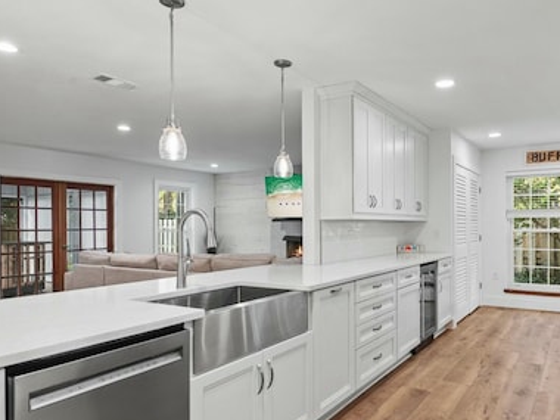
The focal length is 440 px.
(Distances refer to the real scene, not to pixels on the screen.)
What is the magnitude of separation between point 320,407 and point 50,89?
3352 mm

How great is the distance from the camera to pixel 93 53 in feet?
10.2

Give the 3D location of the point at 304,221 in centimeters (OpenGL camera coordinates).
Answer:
(21, -10, -366)

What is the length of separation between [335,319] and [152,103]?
2.81 metres

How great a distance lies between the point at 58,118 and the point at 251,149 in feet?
8.59

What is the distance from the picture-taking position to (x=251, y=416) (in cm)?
202

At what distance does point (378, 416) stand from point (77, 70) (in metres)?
3.21

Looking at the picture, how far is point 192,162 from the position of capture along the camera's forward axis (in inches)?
324

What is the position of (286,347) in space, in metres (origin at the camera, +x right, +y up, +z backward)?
(0.04, -0.71, -2.27)

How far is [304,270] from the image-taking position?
10.6 feet

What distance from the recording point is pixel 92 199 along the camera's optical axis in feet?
25.5

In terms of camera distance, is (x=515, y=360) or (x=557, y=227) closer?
(x=515, y=360)

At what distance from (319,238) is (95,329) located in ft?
7.68

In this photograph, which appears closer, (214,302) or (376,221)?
(214,302)

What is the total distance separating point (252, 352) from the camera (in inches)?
81.0

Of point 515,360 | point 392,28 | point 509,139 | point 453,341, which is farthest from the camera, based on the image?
point 509,139

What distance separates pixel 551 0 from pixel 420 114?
7.72 ft

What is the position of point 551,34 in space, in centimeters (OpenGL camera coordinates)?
(161, 103, -251)

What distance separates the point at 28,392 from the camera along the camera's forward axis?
1260mm

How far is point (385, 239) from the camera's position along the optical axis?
482cm

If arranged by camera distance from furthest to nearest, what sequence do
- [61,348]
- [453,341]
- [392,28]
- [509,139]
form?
[509,139]
[453,341]
[392,28]
[61,348]

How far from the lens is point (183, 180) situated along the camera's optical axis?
9087 millimetres

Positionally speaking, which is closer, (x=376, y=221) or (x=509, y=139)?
(x=376, y=221)
